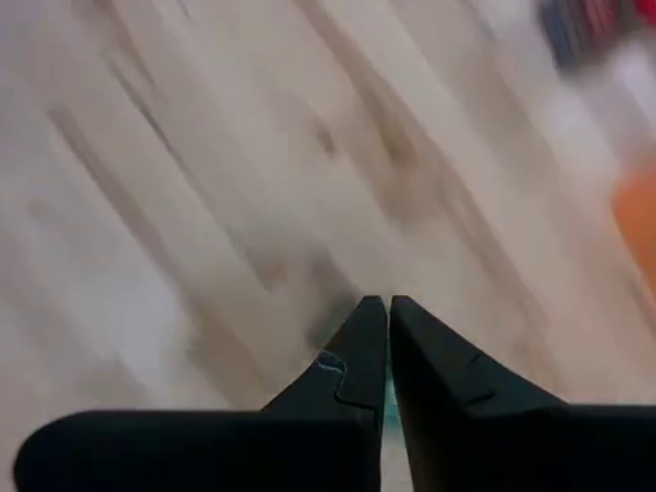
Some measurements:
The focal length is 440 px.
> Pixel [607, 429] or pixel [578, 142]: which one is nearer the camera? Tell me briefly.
Pixel [607, 429] is the nearer one.
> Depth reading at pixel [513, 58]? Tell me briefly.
Close to 31.3 centimetres.
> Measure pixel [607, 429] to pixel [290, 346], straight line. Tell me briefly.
roughly 24.7 centimetres
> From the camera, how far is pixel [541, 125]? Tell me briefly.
About 31.3 centimetres.
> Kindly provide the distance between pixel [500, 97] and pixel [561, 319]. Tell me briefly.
roughly 16.4 centimetres
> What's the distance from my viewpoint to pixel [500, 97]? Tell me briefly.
Its depth is about 30.9 centimetres.
